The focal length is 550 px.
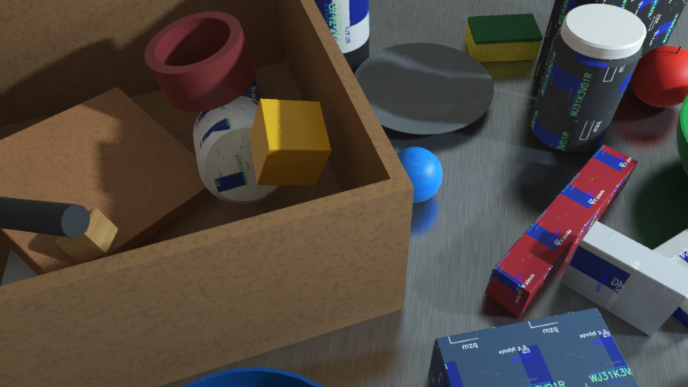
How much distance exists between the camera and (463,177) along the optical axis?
0.589m

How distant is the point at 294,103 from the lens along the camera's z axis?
46.5 cm

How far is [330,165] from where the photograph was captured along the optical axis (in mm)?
603

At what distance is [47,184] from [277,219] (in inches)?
10.82

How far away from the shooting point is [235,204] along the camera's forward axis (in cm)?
57.5

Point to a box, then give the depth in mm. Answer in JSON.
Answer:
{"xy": [558, 230], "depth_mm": 487}

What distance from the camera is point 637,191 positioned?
1.862ft

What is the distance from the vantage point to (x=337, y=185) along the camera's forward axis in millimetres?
586

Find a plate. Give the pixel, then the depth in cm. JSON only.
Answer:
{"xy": [425, 87], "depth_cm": 68.0}

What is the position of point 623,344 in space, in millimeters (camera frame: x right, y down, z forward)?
(237, 128, 464)

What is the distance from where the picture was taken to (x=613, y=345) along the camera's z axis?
1.268 ft

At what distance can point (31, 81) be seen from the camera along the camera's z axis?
25.14 inches

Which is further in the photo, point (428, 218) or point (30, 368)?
point (428, 218)

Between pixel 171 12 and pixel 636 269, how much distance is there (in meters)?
0.545

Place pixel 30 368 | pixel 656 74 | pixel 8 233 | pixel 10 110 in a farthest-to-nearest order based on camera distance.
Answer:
pixel 10 110, pixel 656 74, pixel 8 233, pixel 30 368

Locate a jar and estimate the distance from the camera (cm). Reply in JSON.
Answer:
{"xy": [587, 76], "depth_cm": 52.4}

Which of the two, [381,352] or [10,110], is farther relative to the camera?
[10,110]

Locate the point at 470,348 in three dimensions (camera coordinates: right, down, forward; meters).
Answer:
(0.090, 0.111, 0.389)

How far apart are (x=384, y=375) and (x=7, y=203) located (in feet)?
1.018

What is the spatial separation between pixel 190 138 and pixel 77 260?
0.223 metres
